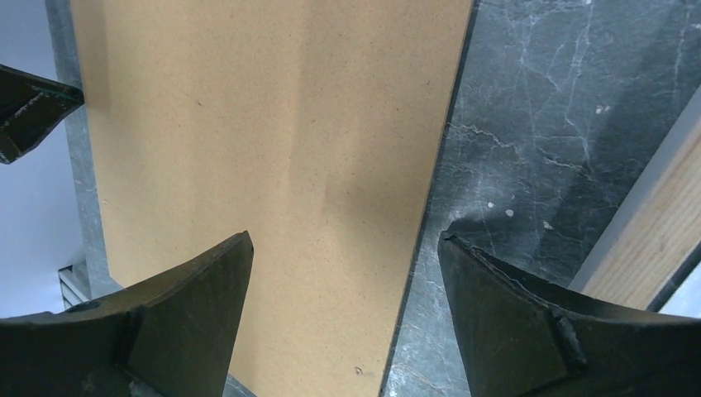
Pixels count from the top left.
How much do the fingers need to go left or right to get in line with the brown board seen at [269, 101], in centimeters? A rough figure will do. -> 4 cm to the left.
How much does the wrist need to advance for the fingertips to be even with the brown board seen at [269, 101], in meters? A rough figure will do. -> The brown board seen at [269, 101] is 0.08 m ahead.
